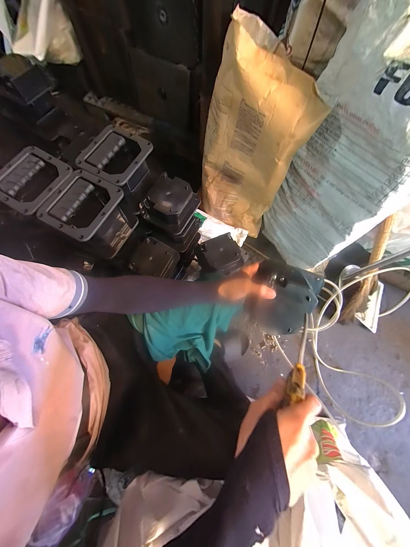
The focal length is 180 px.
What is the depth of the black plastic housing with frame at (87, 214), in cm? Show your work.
Edge pixels: (56, 188), (131, 235)
True size: about 22.2 cm
Size in pixels = sqrt((131 - 56)^2 + (235 - 188)^2) = 89 px
Distance = focal length * true size / size in pixels = 180 * 22.2 / 89 = 44.9 cm
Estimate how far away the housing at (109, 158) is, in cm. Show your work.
Edge pixels: (84, 149), (143, 176)
True size: about 16.7 cm
Size in pixels = sqrt((143 - 84)^2 + (176 - 149)^2) = 65 px
Distance = focal length * true size / size in pixels = 180 * 16.7 / 65 = 46.2 cm
